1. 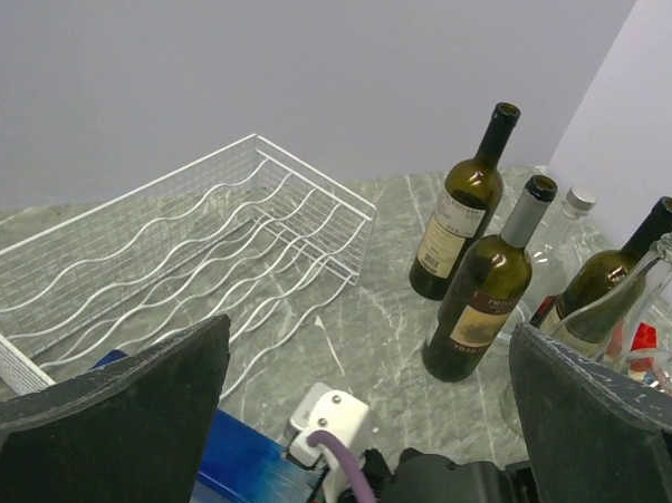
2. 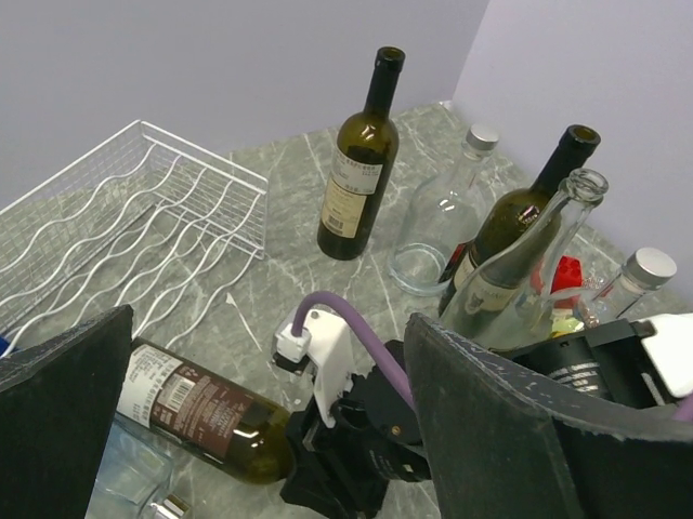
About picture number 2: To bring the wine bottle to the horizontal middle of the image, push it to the right.
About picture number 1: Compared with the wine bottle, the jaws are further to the left in the image.
